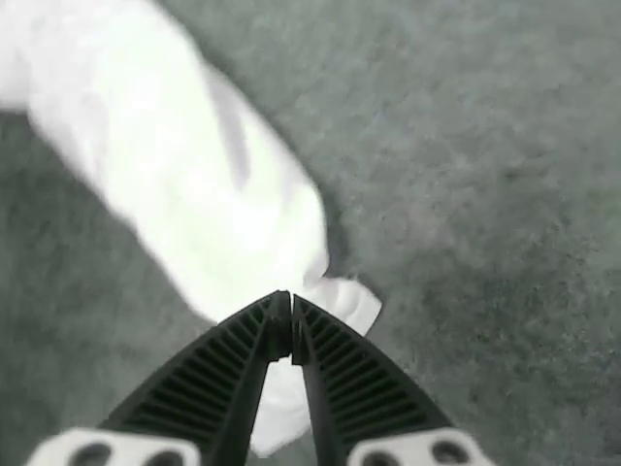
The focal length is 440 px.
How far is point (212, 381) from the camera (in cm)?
9.2
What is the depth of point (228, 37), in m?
0.285
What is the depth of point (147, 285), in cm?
24.4
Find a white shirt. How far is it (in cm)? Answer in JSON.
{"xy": [195, 185], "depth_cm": 23.5}
